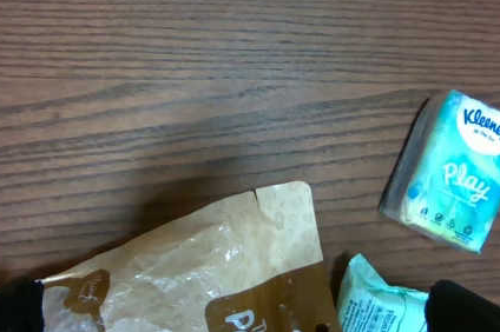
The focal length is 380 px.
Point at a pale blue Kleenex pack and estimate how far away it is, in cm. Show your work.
Pixel: (456, 172)
Edge pixels: (426, 234), (483, 103)
Span in the image = √((483 − 426)² + (234 − 103)²) = 143 px
Actual span ≈ 7.4 cm
Depth = focal length × actual span / span in the image = 380 × 7.4 / 143 = 19.7 cm
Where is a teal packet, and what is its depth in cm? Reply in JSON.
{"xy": [383, 319], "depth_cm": 19.1}
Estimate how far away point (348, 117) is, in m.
0.220
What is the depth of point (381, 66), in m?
0.221
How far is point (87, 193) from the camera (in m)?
0.210
